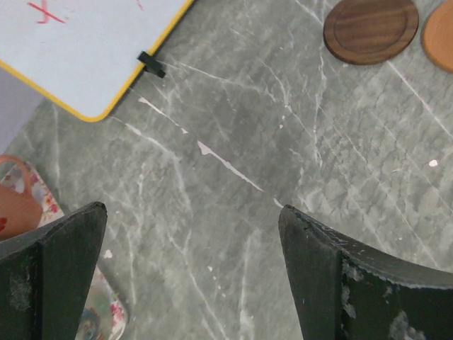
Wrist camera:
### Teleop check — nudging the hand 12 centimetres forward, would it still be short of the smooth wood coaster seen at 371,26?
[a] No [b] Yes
[b] Yes

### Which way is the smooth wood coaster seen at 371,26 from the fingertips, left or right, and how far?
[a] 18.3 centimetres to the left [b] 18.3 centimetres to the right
[b] 18.3 centimetres to the right

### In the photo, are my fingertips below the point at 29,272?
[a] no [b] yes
[a] no

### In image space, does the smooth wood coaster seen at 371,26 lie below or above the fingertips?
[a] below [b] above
[b] above

